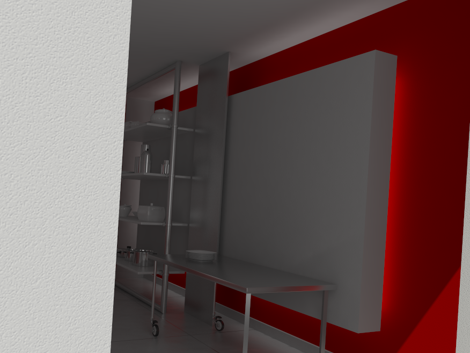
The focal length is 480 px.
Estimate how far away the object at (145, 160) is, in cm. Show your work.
Edges: (146, 143), (144, 172)
Real span ≈ 32.0 cm
Span in pixels = √((146 - 144)² + (172 - 143)²) = 29 px
Depth = focal length × real span / span in pixels = 480 × 32.0 / 29 = 529.7 cm
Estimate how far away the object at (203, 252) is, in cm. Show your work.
Edges: (186, 251), (216, 252)
Real span ≈ 25.3 cm
Span in pixels = √((216 - 186)² + (252 - 251)²) = 30 px
Depth = focal length × real span / span in pixels = 480 × 25.3 / 30 = 404.8 cm
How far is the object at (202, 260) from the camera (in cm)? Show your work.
Edges: (186, 258), (214, 260)
Real span ≈ 23.8 cm
Span in pixels = √((214 - 186)² + (260 - 258)²) = 28 px
Depth = focal length × real span / span in pixels = 480 × 23.8 / 28 = 408.0 cm
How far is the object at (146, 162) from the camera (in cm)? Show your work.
Edges: (147, 148), (145, 172)
Real span ≈ 26.4 cm
Span in pixels = √((147 - 145)² + (172 - 148)²) = 24 px
Depth = focal length × real span / span in pixels = 480 × 26.4 / 24 = 528.0 cm
